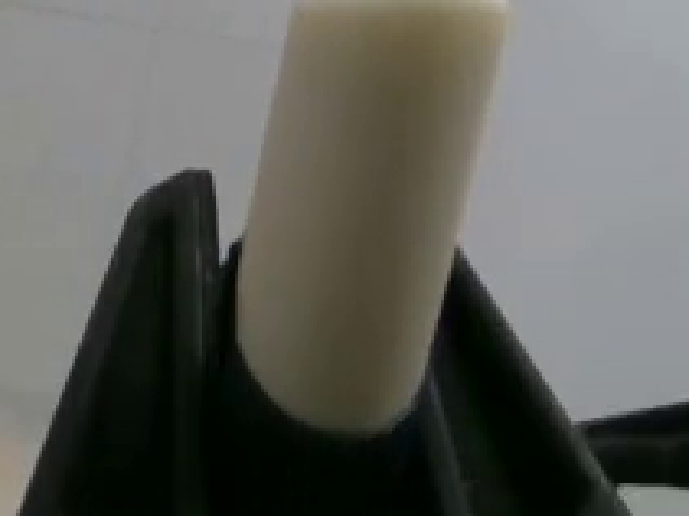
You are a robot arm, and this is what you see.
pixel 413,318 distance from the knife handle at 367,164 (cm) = 1.2
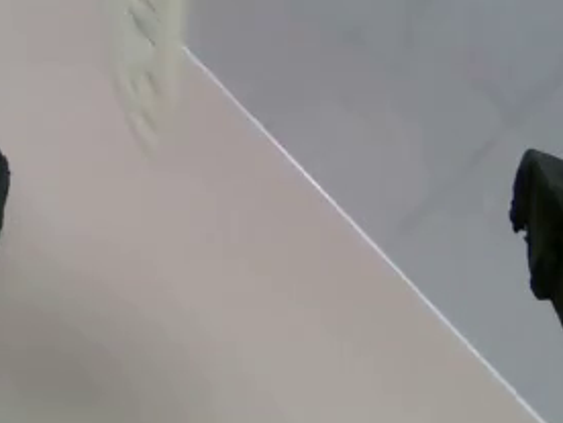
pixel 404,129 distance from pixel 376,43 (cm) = 8.7
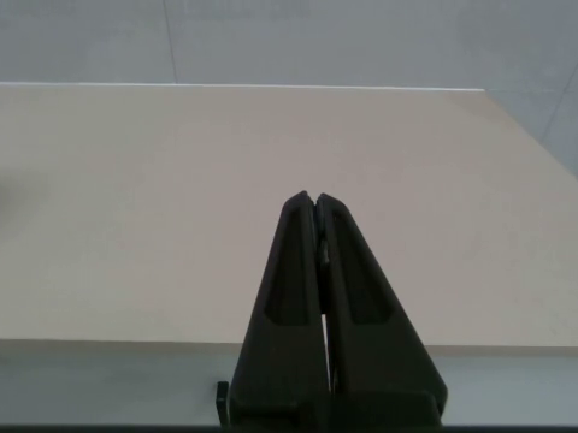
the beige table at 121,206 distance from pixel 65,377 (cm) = 18.9
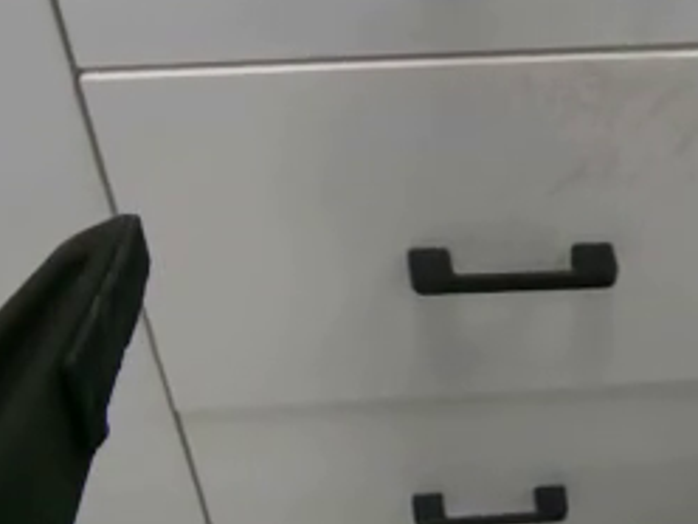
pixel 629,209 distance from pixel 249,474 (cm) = 27.6
